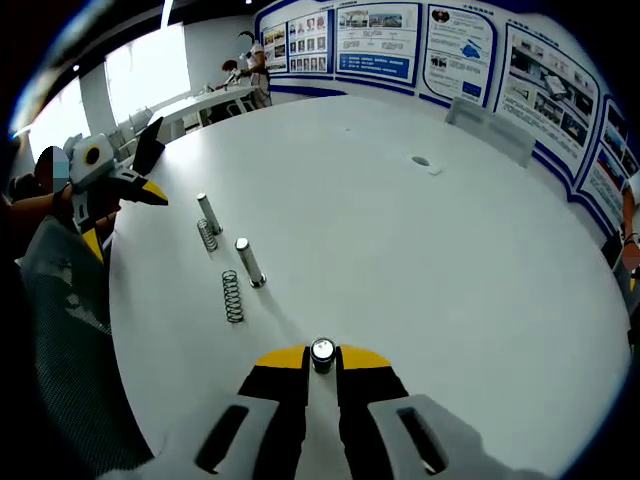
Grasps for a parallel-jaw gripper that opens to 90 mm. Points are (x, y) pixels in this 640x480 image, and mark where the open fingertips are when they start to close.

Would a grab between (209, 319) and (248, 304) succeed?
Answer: No

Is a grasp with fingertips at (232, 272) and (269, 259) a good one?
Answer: Yes

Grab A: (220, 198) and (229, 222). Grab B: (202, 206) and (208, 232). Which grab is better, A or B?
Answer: B

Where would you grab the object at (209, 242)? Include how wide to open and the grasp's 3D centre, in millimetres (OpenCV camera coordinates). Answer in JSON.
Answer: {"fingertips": [[190, 228], [229, 205]], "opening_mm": 56, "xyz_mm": [-135, -37, 224]}

